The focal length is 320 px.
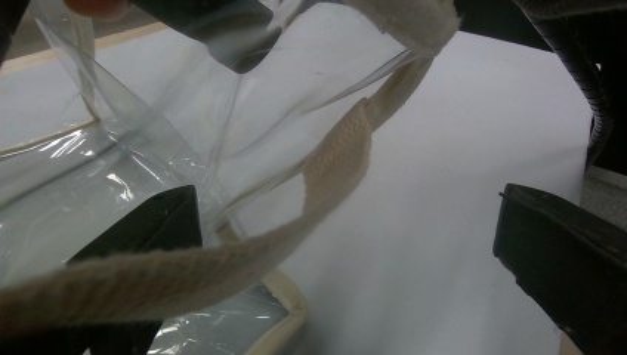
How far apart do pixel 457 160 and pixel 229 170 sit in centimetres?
18.7

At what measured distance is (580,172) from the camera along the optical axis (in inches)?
10.68

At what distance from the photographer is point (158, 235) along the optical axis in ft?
0.210

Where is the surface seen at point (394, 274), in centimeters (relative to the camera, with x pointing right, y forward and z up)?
(4.7, 18.3, -5.6)

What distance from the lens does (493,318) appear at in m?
0.167

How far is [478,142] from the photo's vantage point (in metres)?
0.293

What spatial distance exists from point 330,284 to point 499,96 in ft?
1.056

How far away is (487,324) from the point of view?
164 mm

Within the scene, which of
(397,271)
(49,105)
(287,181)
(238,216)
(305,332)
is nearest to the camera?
(305,332)

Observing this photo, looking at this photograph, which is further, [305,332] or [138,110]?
[138,110]

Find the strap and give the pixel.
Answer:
(326,167)

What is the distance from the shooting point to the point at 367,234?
0.203 m

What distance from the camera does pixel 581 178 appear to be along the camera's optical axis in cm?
26.6

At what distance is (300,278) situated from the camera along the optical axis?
17.7 cm

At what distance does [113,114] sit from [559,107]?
0.468 metres

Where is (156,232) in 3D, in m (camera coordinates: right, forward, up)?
(-0.031, 0.064, -0.011)

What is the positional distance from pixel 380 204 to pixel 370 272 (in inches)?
2.23

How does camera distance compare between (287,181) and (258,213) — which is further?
(287,181)
